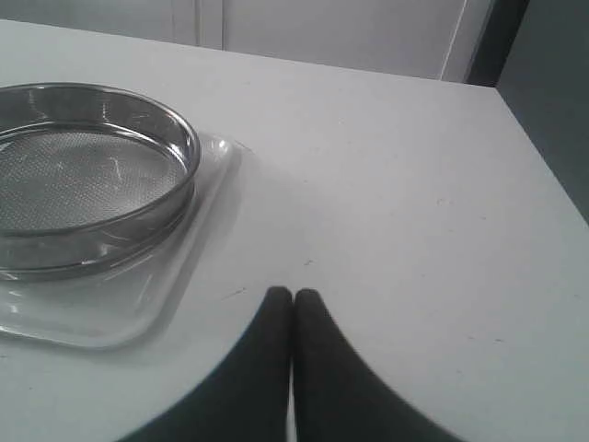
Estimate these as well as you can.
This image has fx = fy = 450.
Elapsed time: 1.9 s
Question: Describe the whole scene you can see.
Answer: You are looking at a mostly empty white tabletop with a few small dark marks on it. On the left, a round metal sieve with a fine mesh rests on a translucent plastic tray, partly cut off by the edge of the view. The dark tips of your gripper point into the scene from the bottom.

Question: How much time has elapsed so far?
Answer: 1.9 seconds

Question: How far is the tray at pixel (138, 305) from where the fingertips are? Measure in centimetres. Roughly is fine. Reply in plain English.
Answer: approx 21 centimeters

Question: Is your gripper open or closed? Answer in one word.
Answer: Closed

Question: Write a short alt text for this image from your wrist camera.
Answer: A round metal mesh sieve sits on a clear plastic tray on a white table, with a dark gripper in the foreground.

